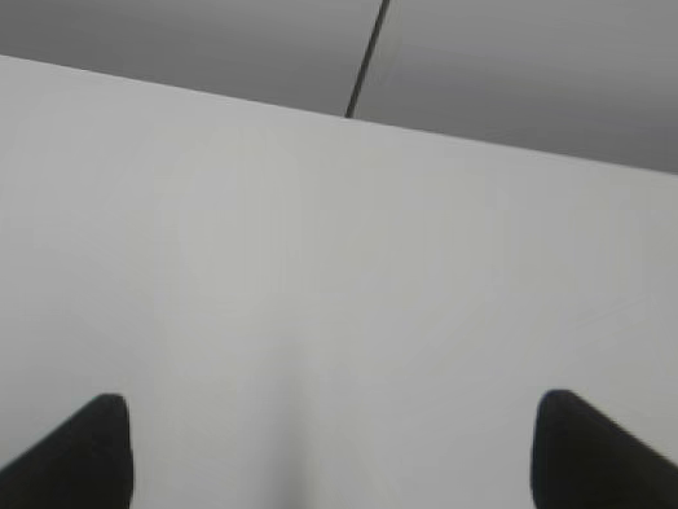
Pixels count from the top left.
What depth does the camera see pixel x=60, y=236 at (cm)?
about 31.6 cm
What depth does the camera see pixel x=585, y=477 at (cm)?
about 10.1 cm
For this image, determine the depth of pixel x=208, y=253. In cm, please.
about 33.3 cm
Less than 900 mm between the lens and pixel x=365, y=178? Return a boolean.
true
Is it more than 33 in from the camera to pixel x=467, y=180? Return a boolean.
false
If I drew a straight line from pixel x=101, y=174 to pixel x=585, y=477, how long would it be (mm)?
about 320 mm
